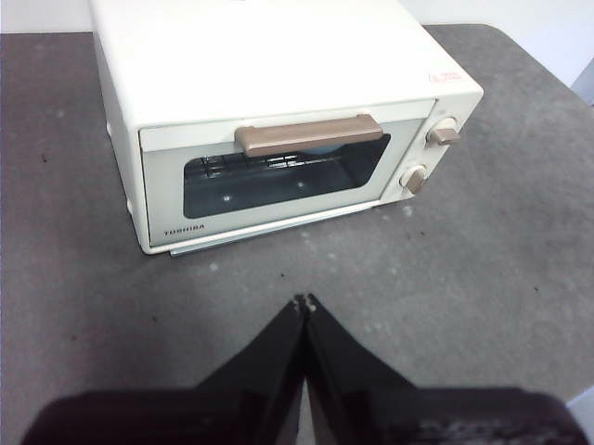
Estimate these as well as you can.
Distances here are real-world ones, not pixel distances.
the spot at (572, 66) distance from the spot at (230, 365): 1762 millimetres
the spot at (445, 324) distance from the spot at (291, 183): 249 millimetres
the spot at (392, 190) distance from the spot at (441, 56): 167 millimetres
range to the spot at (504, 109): 840 millimetres
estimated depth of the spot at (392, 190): 546 millimetres
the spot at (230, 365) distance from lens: 87 millimetres
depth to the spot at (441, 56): 470 millimetres
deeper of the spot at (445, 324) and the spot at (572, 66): The spot at (572, 66)
